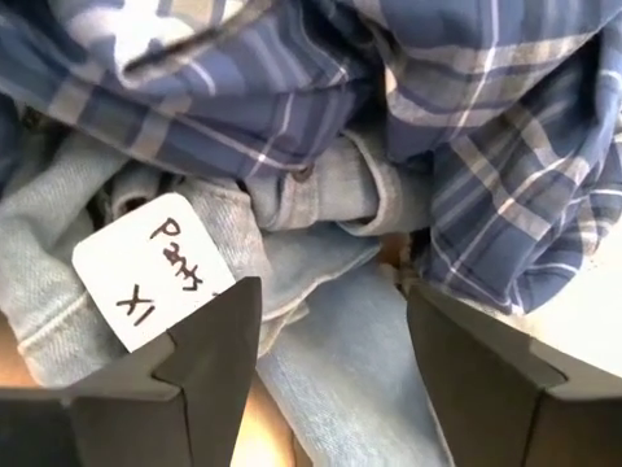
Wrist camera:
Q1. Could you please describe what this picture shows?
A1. Two dark gripper fingers reach toward a pile of clothing, with blue plaid fabric at the top, light blue denim below it, and a white tag with handwriting on the left.

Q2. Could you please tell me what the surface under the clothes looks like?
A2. The little of it that shows looks orange-tan at the bottom and whitish on the right.

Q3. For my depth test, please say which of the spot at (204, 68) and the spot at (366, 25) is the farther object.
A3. the spot at (366, 25)

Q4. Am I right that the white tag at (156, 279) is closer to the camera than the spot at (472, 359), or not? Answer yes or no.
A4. no

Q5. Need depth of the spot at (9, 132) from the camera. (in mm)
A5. 107 millimeters

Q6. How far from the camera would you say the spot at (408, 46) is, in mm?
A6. 108 millimeters

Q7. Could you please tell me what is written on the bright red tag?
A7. The tag is actually white rather than red, and its handwriting appears to read "Party" with an "X" or similar mark.

